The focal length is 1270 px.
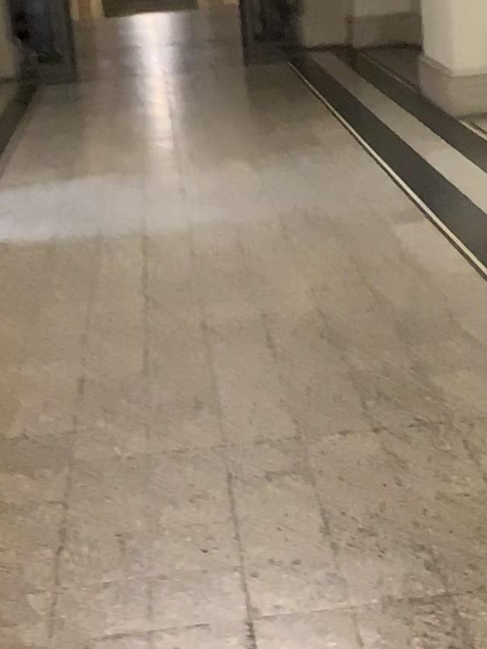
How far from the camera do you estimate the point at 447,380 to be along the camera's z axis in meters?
3.66

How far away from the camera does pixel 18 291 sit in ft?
15.7

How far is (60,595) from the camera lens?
2745 millimetres

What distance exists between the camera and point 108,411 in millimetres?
3662

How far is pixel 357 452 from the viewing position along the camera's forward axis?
3.27 meters

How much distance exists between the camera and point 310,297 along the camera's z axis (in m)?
4.45

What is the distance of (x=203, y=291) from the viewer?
461 cm

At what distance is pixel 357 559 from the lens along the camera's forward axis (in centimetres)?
278
